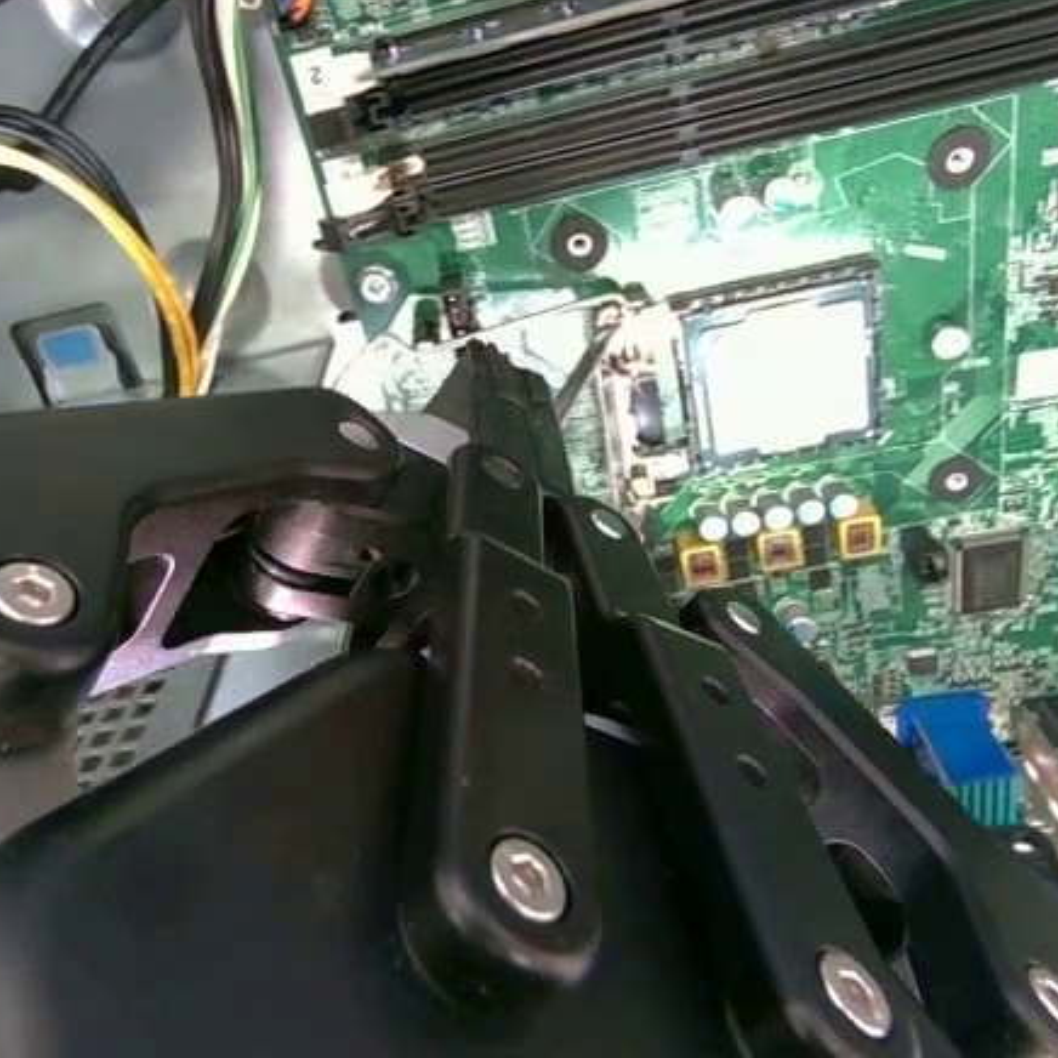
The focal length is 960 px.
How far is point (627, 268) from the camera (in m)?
0.202
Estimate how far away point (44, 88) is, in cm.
20.1
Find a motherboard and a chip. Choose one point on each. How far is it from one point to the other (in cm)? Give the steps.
Motherboard: at (818, 185), depth ≈ 19.1 cm
Chip: at (991, 561), depth ≈ 23.0 cm
Difference in the image plane ≈ 9.8 cm
Depth difference = 23.0 - 19.1 = 3.9 cm
Straight-line distance = √(difference in the image plane² + depth difference²) = √(9.8² + 3.9²) = 10.5 cm
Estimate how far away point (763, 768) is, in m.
0.086
